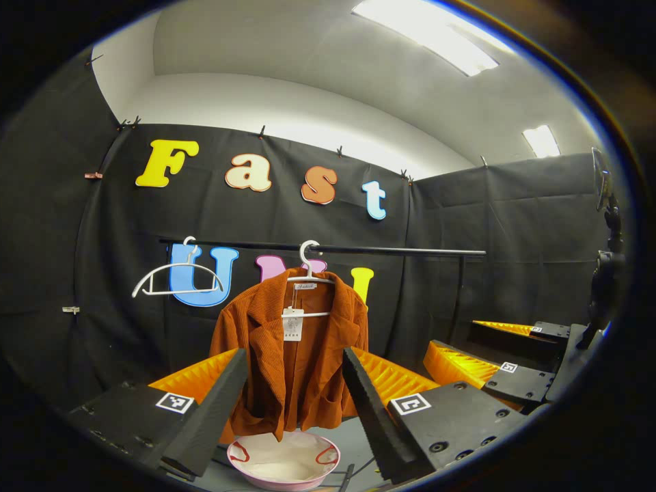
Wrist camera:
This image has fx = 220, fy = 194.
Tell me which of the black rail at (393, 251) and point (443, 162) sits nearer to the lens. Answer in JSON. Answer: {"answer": "black rail at (393, 251)"}
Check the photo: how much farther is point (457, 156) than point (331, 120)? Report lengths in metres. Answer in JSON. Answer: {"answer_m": 0.55}
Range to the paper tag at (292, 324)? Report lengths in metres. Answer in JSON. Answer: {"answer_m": 0.48}
